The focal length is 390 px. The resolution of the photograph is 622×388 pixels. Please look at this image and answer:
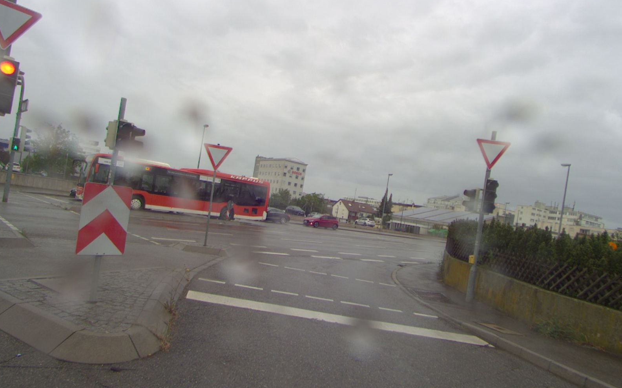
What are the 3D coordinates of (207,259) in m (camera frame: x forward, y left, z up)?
(9.86, 2.64, -1.61)

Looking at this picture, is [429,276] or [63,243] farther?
[429,276]

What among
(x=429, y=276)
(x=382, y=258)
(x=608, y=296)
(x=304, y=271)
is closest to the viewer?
(x=608, y=296)

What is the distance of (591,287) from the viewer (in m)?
7.09

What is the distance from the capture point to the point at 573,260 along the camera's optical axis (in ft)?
24.0

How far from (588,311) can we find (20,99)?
33.9 feet

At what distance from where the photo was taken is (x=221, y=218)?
82.3 ft

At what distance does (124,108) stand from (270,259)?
19.7ft

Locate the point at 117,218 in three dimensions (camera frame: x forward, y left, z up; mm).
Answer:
(4274, 2132, -259)

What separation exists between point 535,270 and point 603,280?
72.2 inches

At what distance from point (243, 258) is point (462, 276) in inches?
258

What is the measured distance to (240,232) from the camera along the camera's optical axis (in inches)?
802

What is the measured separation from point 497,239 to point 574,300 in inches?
128

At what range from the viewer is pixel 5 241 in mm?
7522

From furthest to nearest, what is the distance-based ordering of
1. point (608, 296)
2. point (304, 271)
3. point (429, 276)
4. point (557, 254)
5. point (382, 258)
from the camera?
point (382, 258)
point (429, 276)
point (304, 271)
point (557, 254)
point (608, 296)

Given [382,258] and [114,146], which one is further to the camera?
[382,258]

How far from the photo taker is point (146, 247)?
33.5 ft

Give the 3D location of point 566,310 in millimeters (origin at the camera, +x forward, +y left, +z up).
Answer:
(7195, -4783, -2118)

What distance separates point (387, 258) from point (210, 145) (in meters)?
11.5

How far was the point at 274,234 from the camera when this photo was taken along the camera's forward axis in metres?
22.4

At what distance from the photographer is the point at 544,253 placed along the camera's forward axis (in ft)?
27.3

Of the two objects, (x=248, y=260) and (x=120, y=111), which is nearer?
(x=120, y=111)

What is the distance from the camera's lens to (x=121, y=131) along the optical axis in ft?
26.5
